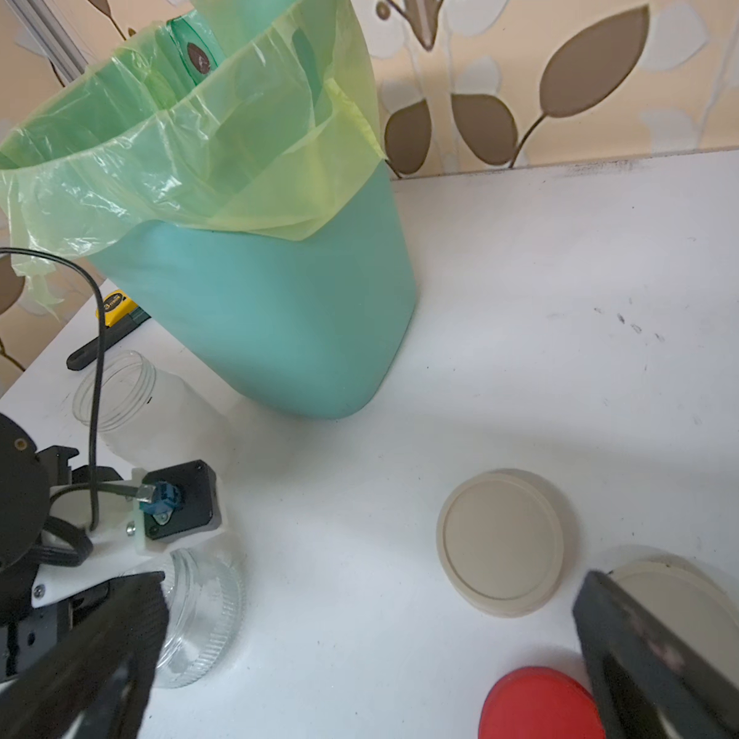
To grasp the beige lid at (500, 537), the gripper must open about 3.1 inches.
